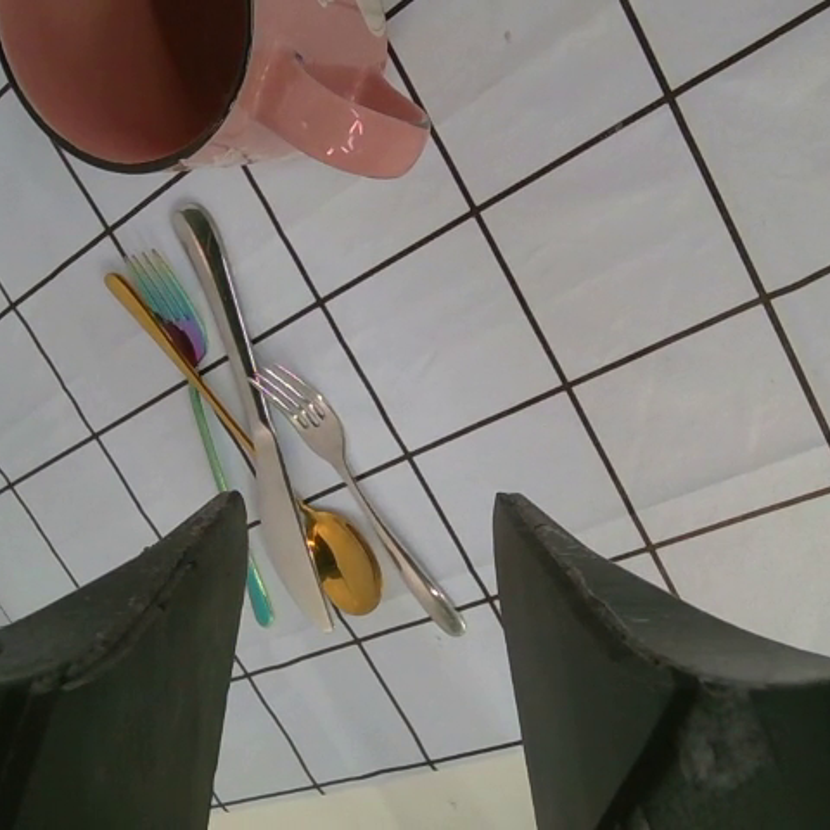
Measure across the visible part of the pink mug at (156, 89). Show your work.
True span ≈ 12.5 cm
Opposite edges: (16, 89), (395, 89)
Span in pixels = 395 − 16 = 379 px
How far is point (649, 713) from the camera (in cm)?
6.3
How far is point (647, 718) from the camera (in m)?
0.06
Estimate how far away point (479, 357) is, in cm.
32.5
